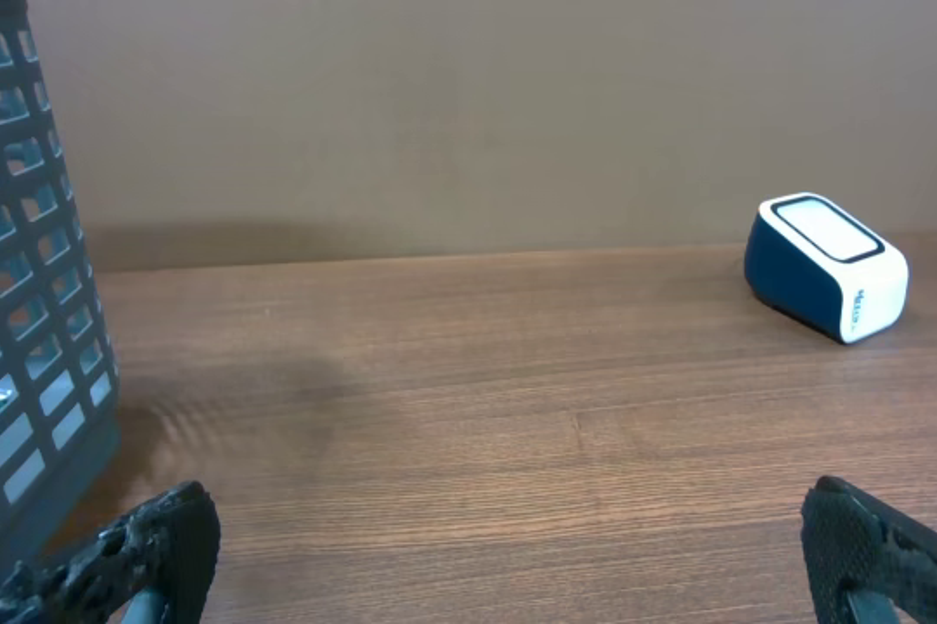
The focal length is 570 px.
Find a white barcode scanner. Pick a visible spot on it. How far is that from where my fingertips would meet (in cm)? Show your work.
Where the fingertips would meet: pixel (506, 512), depth: about 9.5 cm
White barcode scanner: pixel (825, 267), depth: about 45.0 cm
Ahead = object depth - fingertip depth = 45.0 - 9.5 = 35.5 cm
Right of the fingertips: about 25.2 cm
Down from the fingertips: about -7.0 cm
Total distance = sqrt(ahead^2 + right^2 + down^2) = sqrt(35.5^2 + 25.2^2 + (-7.0)^2) = 44.1 cm
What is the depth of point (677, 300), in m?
0.533
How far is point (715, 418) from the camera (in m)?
0.385
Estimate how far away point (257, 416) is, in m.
0.394
